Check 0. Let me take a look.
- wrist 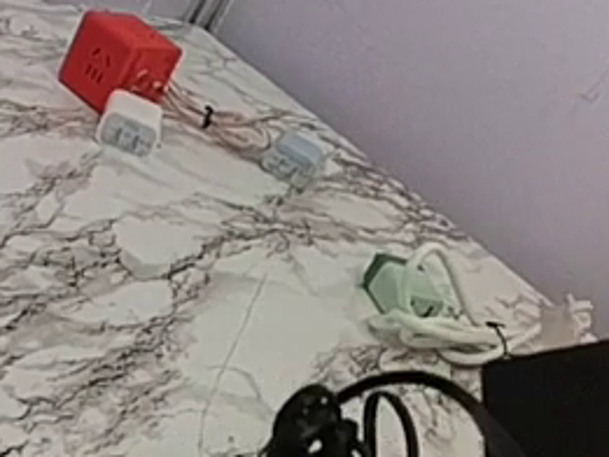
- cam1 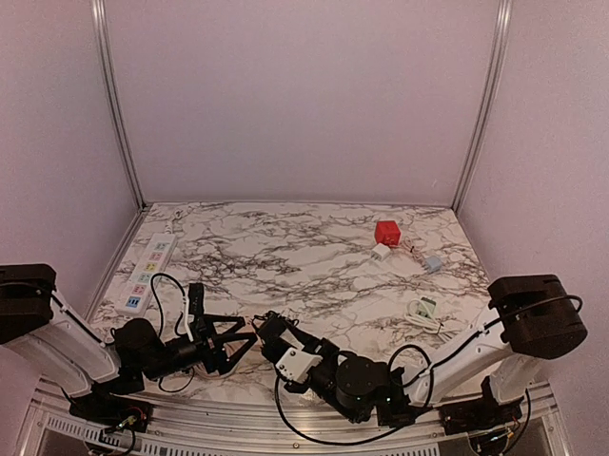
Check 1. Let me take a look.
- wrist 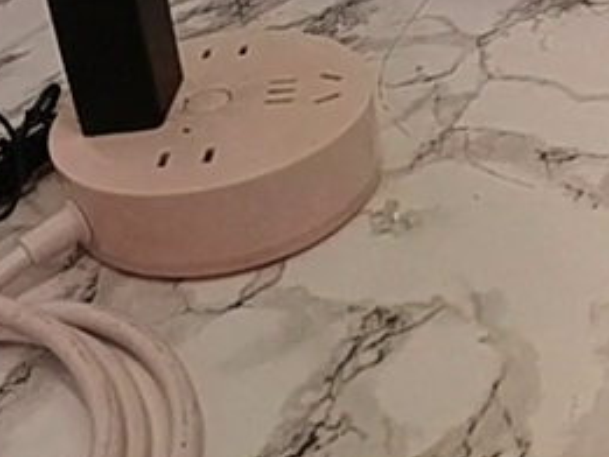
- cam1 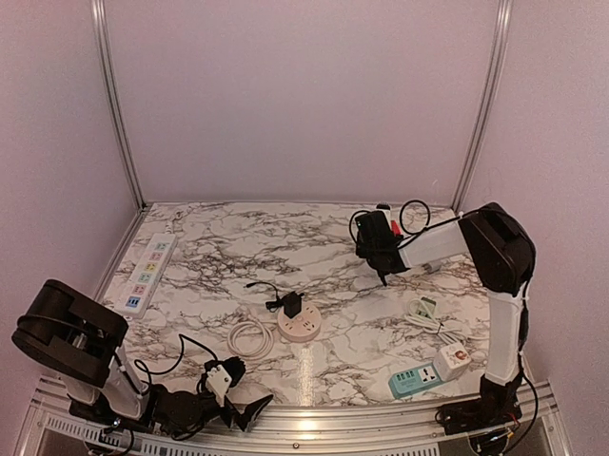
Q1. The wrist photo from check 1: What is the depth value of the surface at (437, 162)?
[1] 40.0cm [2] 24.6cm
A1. 2

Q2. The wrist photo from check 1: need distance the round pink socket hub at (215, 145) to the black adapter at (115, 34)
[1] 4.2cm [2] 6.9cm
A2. 1

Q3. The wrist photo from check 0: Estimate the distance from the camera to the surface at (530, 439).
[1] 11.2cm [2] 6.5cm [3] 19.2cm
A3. 1

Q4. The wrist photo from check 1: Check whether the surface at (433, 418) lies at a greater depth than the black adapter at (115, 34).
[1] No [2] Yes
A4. 1

